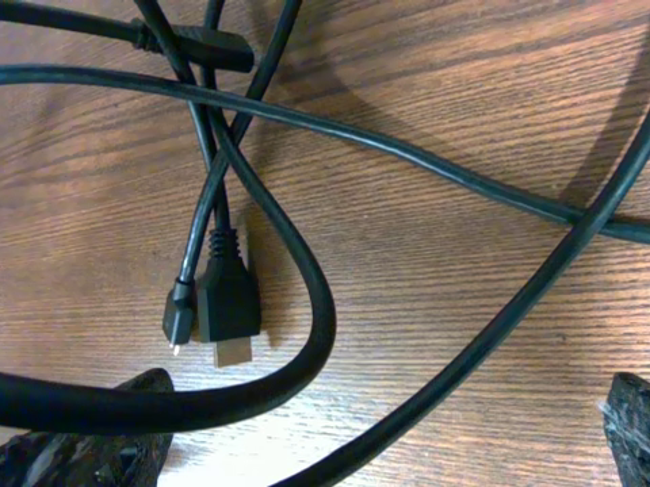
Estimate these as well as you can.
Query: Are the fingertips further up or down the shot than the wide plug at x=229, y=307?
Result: down
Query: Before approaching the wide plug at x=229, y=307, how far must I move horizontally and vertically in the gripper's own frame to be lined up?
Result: left 6.1 centimeters and down 2.0 centimeters
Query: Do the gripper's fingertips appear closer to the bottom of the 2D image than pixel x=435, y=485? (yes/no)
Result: no
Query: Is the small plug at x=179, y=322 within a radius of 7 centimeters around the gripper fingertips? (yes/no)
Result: no
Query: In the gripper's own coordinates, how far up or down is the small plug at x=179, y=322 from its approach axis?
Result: down 3.3 centimeters
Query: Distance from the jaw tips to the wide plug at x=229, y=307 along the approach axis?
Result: roughly 6.8 centimeters
